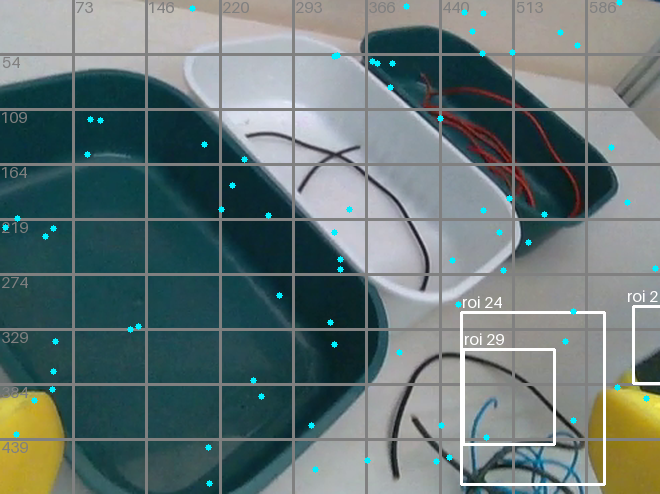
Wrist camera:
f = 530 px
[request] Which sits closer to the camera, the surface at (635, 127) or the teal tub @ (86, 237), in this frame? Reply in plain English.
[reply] The teal tub @ (86, 237), it seems.
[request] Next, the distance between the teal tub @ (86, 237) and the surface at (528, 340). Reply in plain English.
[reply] Just about 314 millimetres.
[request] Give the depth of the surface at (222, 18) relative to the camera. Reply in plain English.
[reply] It's 517 millimetres away.
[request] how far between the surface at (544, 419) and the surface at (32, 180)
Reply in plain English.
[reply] 361 millimetres or so.
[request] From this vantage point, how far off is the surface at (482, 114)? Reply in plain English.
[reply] The camera is 545 millimetres from the surface at (482, 114).
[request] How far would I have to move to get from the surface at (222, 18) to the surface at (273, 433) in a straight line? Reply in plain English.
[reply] Roughly 414 millimetres.
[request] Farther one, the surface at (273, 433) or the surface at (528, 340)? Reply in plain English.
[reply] The surface at (528, 340), by depth.
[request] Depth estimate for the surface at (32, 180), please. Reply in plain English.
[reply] It's 312 millimetres away.
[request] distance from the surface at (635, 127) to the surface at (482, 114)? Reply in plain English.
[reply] Approximately 324 millimetres.
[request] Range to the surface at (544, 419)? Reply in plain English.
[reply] Looks like 356 millimetres.
